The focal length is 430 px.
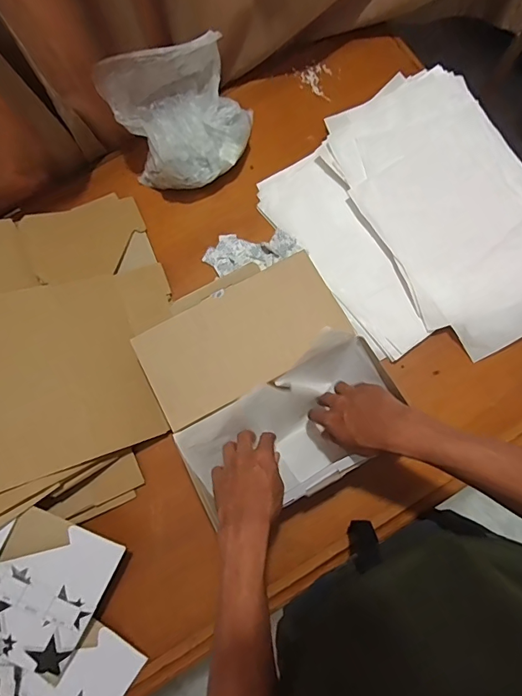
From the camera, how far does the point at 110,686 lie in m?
0.604

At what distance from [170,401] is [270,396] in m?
0.135

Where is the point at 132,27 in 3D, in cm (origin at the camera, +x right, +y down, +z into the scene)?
(-17.8, -44.2, 60.1)

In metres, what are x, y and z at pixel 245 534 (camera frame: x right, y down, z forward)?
(-0.016, 0.188, 0.439)

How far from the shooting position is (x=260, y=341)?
0.628 meters

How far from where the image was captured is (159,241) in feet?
2.450

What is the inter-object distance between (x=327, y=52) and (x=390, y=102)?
175 mm

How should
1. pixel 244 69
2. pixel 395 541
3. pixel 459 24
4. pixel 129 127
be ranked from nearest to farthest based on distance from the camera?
pixel 395 541
pixel 129 127
pixel 244 69
pixel 459 24

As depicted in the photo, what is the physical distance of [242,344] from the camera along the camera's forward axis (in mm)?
626

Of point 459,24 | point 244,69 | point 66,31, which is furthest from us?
point 459,24

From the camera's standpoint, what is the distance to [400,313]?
0.682m

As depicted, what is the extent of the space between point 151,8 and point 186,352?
467 mm

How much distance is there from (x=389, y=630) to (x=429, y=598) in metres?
0.042

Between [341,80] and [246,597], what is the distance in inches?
32.38

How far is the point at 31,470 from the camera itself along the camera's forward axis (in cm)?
59.0

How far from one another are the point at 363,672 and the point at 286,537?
1.009 feet

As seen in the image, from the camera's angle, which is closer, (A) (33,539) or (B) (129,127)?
(A) (33,539)

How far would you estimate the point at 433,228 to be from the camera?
0.699 metres

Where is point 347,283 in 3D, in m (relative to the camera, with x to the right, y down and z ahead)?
(0.140, -0.104, 0.703)

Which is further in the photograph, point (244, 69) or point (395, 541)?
point (244, 69)

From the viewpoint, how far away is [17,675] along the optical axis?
0.569 meters

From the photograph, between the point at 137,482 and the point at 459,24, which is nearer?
the point at 137,482

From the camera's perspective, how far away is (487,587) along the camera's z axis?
12.64 inches
